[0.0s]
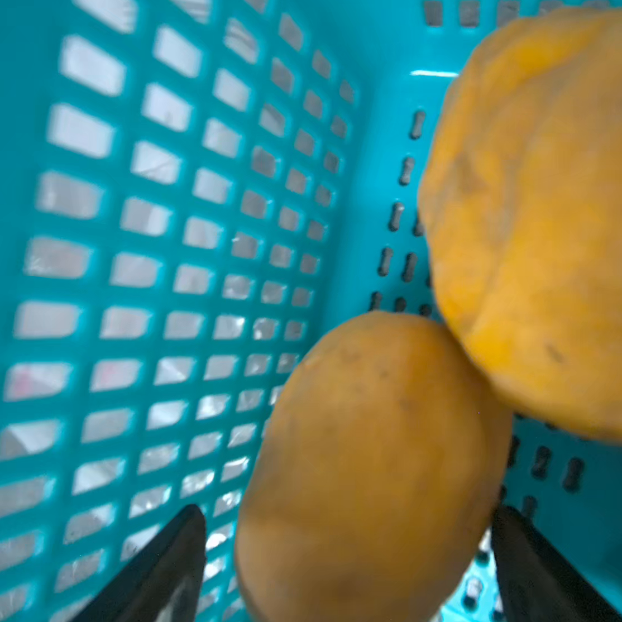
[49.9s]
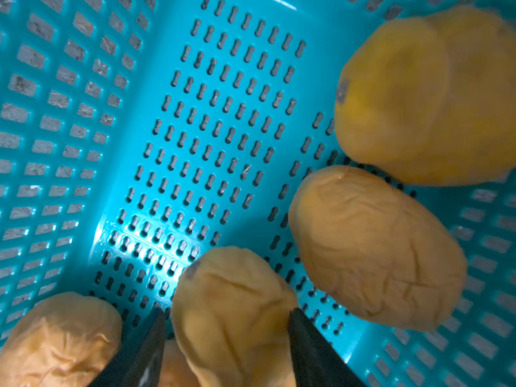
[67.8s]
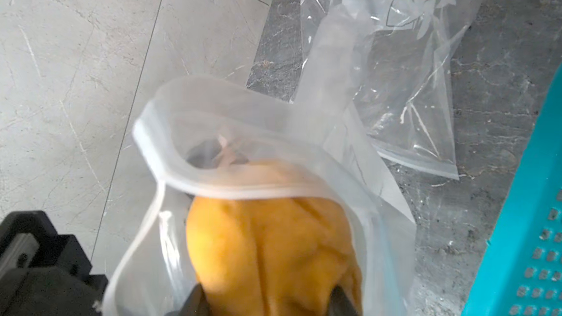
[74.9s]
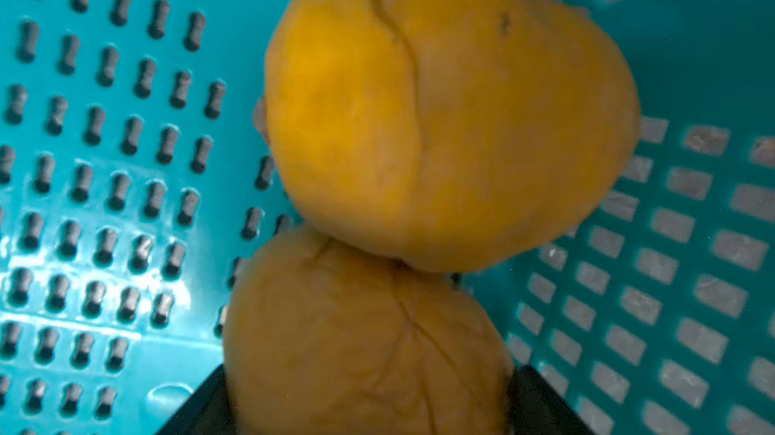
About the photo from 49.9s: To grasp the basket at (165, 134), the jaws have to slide left.
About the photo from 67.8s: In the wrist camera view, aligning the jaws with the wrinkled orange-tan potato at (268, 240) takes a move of 0.1 in to the left and 1.0 in up.
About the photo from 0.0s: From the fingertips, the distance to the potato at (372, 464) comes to 1.0 in.
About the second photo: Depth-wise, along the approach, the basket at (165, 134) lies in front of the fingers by 3.0 in.
